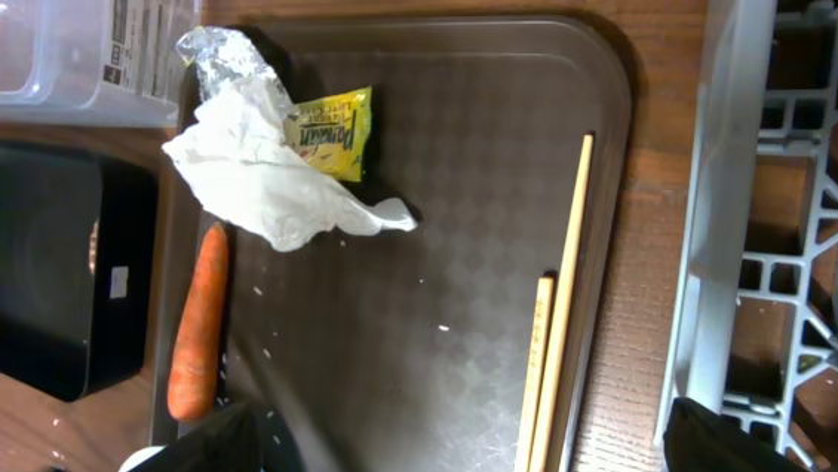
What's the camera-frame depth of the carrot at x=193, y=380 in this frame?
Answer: It's 31.9 centimetres away.
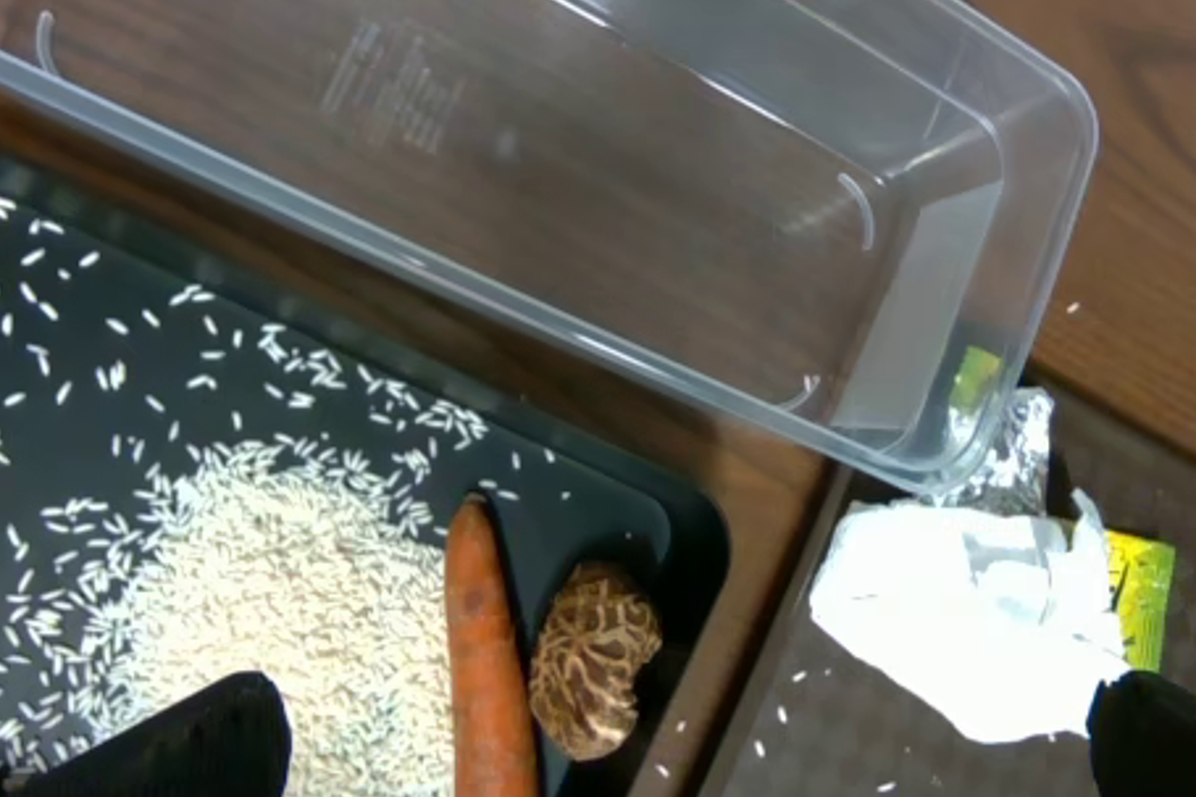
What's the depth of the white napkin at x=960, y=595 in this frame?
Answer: It's 30.9 centimetres away.
